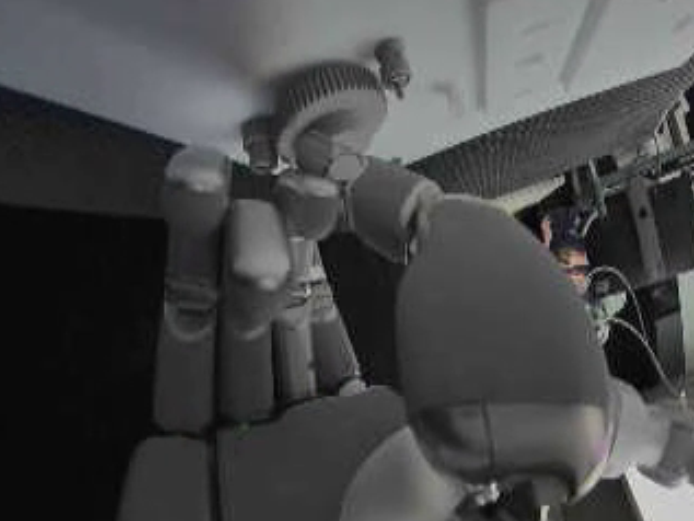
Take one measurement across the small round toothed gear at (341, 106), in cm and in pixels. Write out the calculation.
Actual span ≈ 5.2 cm
Edge pixels: (275, 116), (386, 101)
Span in the image = √((386 − 275)² + (116 − 101)²) = 112 px
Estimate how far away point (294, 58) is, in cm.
11.4
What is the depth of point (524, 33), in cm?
11.9
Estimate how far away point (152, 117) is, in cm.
11.4
